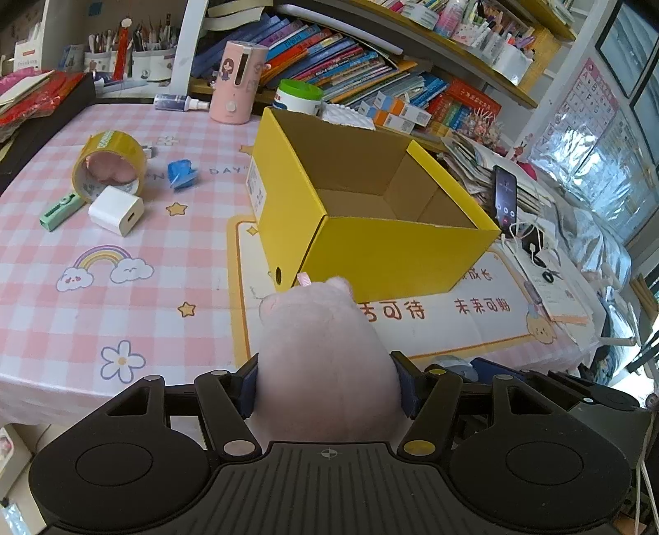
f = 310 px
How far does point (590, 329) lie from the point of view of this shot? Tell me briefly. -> Approximately 547 millimetres.
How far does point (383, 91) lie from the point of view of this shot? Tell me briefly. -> Approximately 675 millimetres.
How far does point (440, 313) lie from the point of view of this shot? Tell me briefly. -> Approximately 375 millimetres.
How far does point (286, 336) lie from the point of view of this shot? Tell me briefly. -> Approximately 124 millimetres.
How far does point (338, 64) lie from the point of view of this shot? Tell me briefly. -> Approximately 603 millimetres.
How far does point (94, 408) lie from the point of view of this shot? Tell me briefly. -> Approximately 178 millimetres.
